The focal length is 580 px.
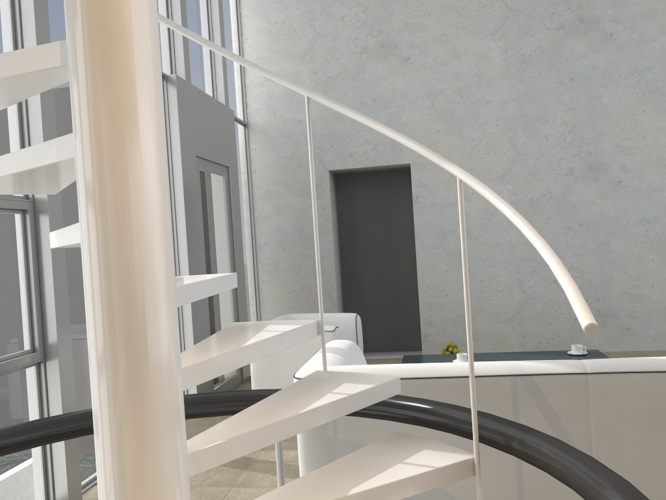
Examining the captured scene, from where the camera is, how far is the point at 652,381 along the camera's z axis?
2.38m

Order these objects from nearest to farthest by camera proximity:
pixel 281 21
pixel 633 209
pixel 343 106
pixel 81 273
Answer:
pixel 343 106 < pixel 81 273 < pixel 633 209 < pixel 281 21

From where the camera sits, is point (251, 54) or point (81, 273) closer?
point (81, 273)

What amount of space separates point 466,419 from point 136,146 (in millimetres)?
1353

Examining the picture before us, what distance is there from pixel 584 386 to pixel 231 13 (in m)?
5.48

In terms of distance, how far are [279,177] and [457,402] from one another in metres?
4.38

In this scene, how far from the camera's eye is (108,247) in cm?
123

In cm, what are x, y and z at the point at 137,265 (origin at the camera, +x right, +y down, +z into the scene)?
(-42, 3, 124)

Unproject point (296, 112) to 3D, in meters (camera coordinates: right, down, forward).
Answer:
(-0.40, -1.53, 6.43)

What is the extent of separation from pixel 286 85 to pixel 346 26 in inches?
176

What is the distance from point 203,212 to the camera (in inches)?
197

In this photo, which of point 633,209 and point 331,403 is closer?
point 331,403

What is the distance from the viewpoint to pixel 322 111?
20.9 ft

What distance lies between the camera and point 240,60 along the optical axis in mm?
2275

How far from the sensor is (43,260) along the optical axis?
9.65 ft

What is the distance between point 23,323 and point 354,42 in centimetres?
468

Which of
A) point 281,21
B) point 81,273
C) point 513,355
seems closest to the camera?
point 81,273

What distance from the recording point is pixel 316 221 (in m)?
2.21

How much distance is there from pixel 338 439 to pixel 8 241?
72.6 inches

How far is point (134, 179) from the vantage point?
4.07 feet

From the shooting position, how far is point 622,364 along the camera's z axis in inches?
96.0

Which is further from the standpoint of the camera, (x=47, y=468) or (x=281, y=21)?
(x=281, y=21)

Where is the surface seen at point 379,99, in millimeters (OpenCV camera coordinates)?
(505, -1636, 6266)
